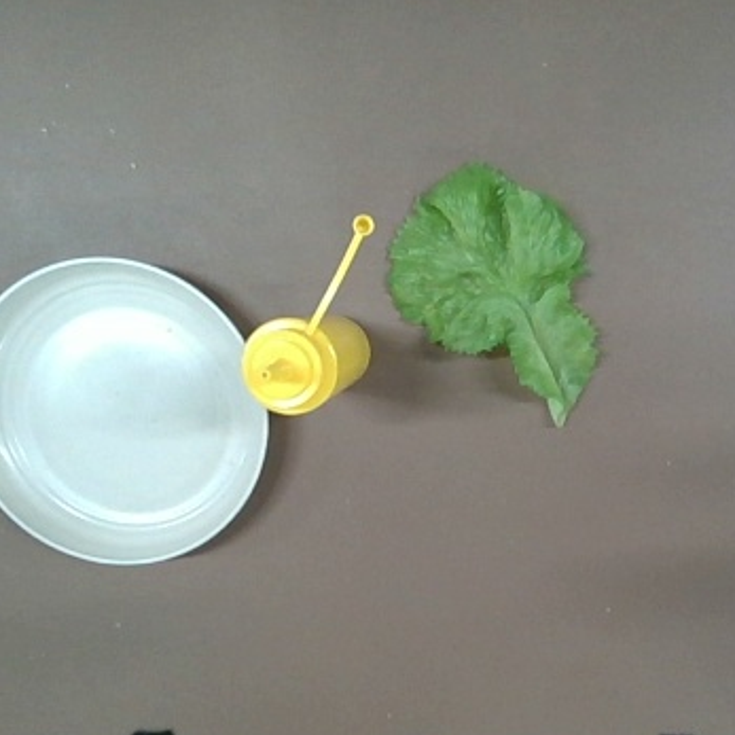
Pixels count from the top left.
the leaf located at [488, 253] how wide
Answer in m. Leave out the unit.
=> 0.141
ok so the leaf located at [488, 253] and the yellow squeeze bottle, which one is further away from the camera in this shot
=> leaf
